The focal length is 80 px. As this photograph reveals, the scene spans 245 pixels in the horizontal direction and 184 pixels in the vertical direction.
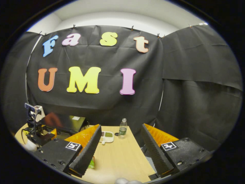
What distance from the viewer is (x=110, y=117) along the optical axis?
786 millimetres

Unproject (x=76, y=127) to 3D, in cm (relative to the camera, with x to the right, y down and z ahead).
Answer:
(-29.2, 25.6, 41.6)

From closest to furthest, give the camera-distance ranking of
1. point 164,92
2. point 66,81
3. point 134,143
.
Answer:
point 134,143, point 66,81, point 164,92

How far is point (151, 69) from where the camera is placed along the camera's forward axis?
83.6 centimetres

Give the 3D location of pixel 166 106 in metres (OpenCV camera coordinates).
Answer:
(0.473, 0.173, 0.777)

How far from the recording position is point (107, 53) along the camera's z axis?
0.737 meters

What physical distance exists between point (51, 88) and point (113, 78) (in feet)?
2.157

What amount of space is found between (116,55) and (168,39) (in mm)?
739

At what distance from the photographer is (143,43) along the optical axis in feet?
2.581

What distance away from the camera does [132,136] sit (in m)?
0.651

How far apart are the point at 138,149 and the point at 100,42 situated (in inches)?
46.45

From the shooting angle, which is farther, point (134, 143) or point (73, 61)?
point (73, 61)

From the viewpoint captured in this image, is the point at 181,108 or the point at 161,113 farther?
the point at 161,113

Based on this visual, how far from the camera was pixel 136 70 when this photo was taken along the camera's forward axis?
0.781m

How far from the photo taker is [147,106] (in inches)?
33.65

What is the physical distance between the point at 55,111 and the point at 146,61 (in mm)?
1110

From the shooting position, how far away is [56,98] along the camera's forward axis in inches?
23.81
